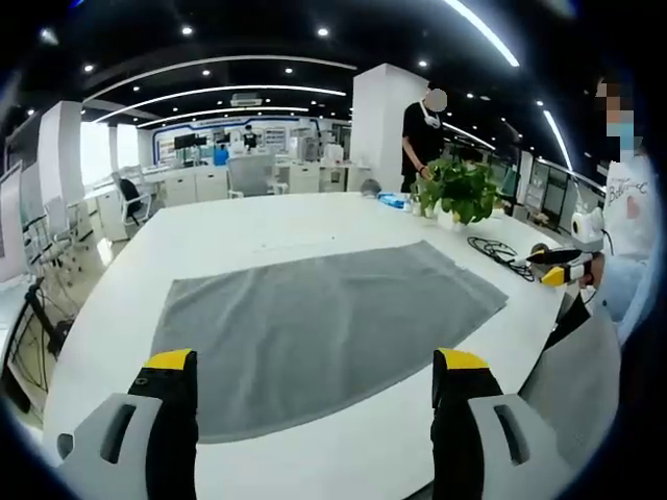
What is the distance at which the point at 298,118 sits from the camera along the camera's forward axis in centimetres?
568.7

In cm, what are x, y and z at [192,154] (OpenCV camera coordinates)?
(-347.2, -258.6, 459.6)

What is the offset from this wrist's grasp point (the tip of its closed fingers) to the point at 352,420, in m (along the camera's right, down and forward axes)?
(0.034, 0.139, 0.074)

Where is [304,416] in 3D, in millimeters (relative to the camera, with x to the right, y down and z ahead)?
(-23, 184, 201)

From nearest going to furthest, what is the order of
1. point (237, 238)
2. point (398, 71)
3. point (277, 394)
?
point (277, 394)
point (237, 238)
point (398, 71)

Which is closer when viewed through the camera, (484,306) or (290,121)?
(484,306)

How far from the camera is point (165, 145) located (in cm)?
490.5

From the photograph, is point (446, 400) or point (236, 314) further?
point (236, 314)

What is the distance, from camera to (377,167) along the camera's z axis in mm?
3170

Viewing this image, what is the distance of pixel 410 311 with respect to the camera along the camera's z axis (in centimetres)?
37.2

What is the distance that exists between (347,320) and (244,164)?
238.5cm

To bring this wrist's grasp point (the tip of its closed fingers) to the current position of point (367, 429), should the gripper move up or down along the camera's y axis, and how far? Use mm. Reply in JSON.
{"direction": "down", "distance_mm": 146}

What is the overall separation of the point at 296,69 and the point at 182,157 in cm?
360.0

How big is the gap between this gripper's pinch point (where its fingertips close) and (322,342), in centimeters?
19.9

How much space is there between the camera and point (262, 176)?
240.6 cm

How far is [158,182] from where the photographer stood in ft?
7.03

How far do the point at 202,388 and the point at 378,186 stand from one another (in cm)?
118.5

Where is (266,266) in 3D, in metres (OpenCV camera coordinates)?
(-0.133, 0.027, 0.484)

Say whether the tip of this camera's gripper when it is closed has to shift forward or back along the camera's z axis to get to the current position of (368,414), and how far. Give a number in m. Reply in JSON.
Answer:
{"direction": "forward", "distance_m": 0.082}

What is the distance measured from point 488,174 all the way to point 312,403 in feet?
3.17

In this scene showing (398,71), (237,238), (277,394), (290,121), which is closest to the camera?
(277,394)

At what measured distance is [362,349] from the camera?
0.972 ft

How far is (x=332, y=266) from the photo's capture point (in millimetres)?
500

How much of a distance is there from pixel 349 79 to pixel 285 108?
96.73 inches

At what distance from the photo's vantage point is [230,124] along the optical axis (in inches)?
210.32

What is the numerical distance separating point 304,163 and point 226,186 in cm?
112.8

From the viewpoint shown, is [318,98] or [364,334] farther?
[318,98]
